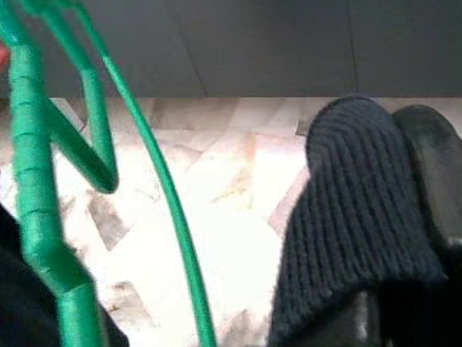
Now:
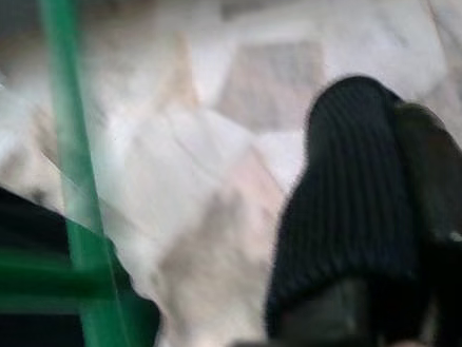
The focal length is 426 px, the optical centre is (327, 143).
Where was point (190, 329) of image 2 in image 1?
out of view
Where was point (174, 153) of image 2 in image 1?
[214, 252]
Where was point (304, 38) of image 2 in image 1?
hidden
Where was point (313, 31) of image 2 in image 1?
hidden
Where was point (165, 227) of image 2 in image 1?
[181, 330]
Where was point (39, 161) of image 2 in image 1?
[81, 215]
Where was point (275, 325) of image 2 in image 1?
on the gripper
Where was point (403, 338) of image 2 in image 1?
on the gripper
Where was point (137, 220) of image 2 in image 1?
[156, 313]
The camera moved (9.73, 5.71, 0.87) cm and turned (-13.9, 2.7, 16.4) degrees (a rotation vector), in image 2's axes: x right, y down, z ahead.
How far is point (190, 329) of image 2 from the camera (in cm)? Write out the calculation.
In image 1: out of view, so can't triangulate
Estimated depth: about 76.1 cm
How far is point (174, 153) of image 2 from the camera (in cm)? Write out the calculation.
In image 1: (214, 252)
Lens distortion: small
Without the rotation = (214, 252) rotated by (13.9, -2.7, -16.4) degrees = (218, 178)
Disparity in x = 218 - 174 = 44 px
Pixels from centre = 218 - 327 = -109 px
Depth = (focal length * move right - pixels from centre * move ahead) / disparity = (426 * 9.73 - (-109) * 0.87) / 44 = (4144.98 - (-94.83)) / 44 = 4239.81 / 44 = 96.4 cm
